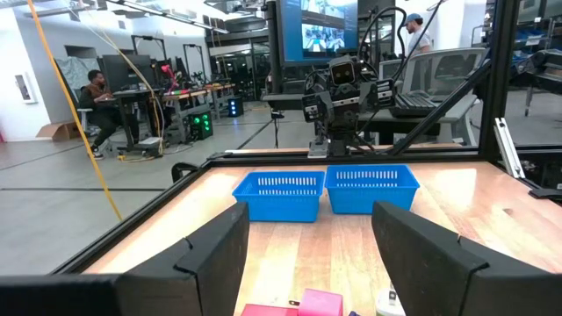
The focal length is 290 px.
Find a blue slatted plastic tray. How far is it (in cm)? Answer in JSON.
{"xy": [282, 200], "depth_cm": 46.4}
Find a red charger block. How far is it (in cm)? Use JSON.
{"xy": [320, 303], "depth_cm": 28.2}
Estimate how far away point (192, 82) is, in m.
5.071
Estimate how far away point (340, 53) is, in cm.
142.9
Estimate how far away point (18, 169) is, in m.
4.137
